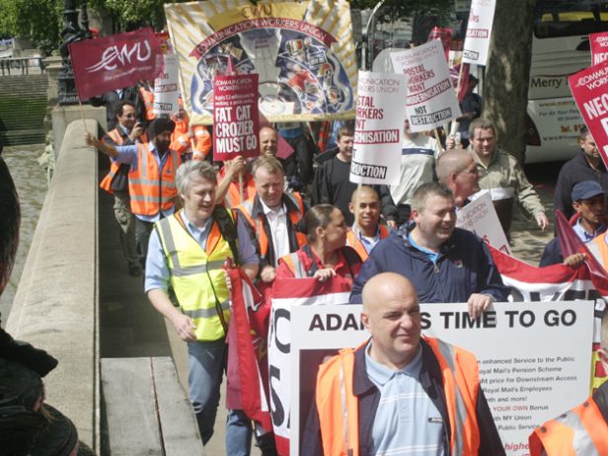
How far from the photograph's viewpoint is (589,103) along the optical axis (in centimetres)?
723

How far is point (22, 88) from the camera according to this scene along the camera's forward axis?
166 ft

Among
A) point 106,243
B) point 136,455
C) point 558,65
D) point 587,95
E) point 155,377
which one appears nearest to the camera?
point 136,455

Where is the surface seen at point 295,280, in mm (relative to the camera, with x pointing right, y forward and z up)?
(-46, 5699, -291)

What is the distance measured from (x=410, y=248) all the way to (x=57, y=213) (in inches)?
132

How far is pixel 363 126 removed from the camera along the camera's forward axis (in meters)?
7.44

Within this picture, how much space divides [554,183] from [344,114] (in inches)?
289

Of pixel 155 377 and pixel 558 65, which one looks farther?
pixel 558 65

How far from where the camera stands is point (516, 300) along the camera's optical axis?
6129 millimetres

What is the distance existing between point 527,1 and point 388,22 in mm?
13014

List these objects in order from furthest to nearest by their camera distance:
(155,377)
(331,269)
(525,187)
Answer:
(525,187) > (331,269) > (155,377)

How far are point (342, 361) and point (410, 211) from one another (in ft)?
17.0

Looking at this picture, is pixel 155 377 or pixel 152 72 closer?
pixel 155 377

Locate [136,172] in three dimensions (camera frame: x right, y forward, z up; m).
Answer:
(-1.65, 10.23, 0.55)

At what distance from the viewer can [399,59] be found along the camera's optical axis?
9.11 metres

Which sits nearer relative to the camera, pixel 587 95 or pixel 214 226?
pixel 214 226

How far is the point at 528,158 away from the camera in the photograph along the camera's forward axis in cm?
1666

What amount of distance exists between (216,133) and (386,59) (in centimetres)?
875

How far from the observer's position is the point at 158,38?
41.0 ft

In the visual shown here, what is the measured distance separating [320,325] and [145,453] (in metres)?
1.69

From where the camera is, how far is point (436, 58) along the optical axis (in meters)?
9.14

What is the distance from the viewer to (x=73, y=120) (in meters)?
16.0

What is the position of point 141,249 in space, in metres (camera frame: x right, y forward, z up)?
(-1.53, 9.77, -0.20)
